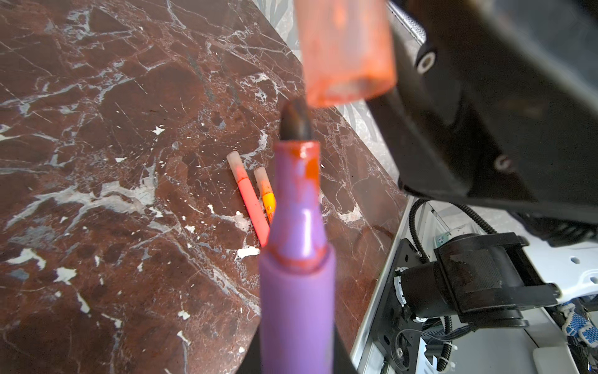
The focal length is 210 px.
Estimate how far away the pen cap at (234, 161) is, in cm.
25.3
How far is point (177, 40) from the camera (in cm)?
31.6
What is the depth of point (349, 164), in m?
0.427
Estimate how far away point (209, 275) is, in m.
0.190
